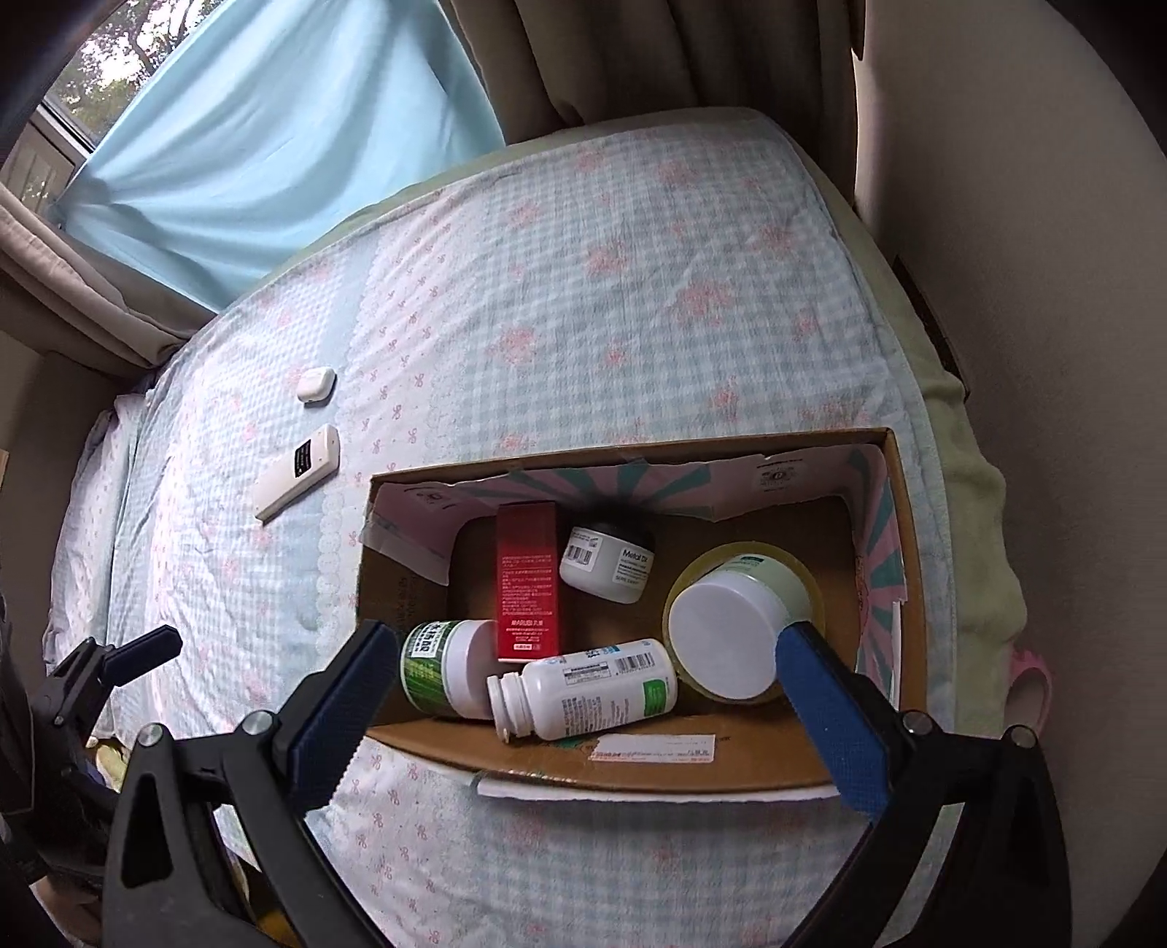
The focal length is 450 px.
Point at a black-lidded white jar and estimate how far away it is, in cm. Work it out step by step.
Pixel: (610, 554)
Opposite edges: (568, 541), (649, 572)
Span in the image = √((649 - 568)² + (572 - 541)²) = 87 px
Physical span ≈ 5.3 cm
Distance from the camera = focal length · physical span / span in the image = 450 · 5.3 / 87 = 27.4 cm
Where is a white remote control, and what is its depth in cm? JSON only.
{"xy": [297, 472], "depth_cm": 42.5}
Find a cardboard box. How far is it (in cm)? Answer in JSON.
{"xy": [820, 495], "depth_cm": 26.1}
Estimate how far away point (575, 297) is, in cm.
38.3
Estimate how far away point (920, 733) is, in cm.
5.7
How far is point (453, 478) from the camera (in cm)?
26.6
